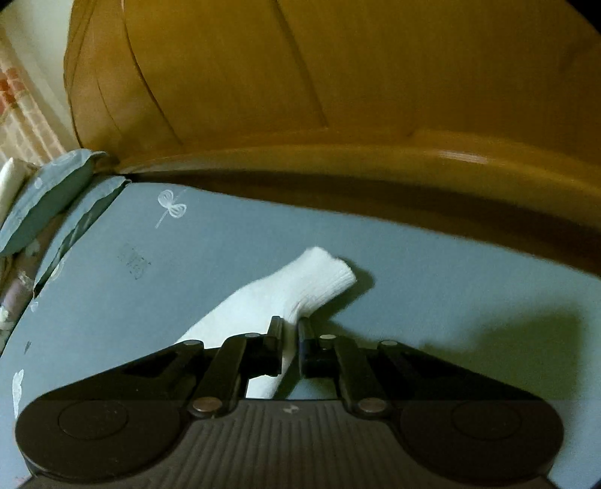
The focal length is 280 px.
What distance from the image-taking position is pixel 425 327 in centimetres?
14.7

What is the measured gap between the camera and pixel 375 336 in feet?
0.51

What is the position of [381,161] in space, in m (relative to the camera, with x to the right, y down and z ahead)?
(0.055, -0.060, 0.160)

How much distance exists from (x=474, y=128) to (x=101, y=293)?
45.8 cm

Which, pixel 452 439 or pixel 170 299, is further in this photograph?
pixel 170 299

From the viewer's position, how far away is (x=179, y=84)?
261 mm

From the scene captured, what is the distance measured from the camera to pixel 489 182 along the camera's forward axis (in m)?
0.12

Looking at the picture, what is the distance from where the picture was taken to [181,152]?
1.120ft

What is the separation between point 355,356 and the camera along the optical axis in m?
0.08

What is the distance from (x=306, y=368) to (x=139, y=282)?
0.29m

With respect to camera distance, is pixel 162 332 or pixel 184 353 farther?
pixel 162 332

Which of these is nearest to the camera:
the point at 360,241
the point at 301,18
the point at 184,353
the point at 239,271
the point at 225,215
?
the point at 184,353

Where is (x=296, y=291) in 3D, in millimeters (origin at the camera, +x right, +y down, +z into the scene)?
(2, 20, 169)

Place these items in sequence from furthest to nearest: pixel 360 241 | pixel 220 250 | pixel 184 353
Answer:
pixel 220 250 → pixel 360 241 → pixel 184 353

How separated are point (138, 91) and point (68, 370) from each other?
41.1cm

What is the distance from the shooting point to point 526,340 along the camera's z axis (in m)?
0.11

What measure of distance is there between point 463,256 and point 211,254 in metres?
0.23

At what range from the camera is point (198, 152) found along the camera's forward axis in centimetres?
30.2

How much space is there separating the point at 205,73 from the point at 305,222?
184 millimetres

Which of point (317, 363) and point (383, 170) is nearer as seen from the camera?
point (317, 363)

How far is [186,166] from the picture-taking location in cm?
34.3

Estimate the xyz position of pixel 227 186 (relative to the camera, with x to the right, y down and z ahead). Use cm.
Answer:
(-8.7, -9.5, 35.5)

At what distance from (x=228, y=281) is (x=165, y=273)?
0.339ft
